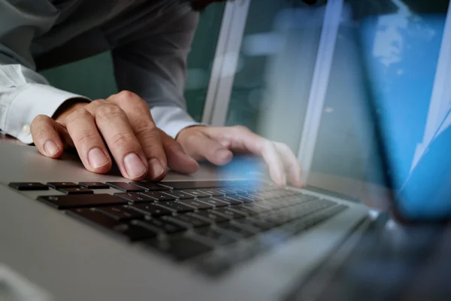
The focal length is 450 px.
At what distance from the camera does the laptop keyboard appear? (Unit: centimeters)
24.9

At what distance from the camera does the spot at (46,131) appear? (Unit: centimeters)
35.2

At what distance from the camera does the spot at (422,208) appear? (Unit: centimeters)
34.5

